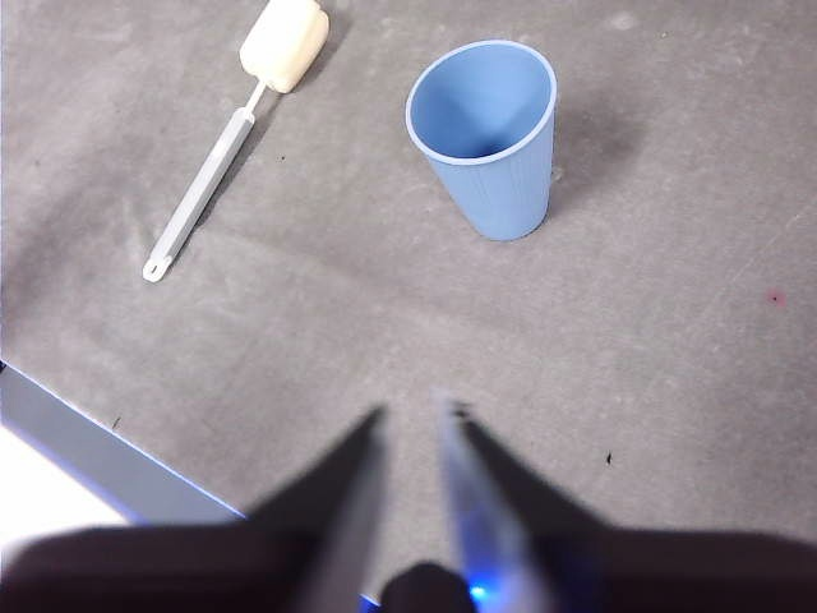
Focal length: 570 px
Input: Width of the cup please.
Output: 7.8 cm
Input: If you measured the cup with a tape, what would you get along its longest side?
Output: 11.0 cm
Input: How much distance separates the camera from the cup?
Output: 36.9 cm
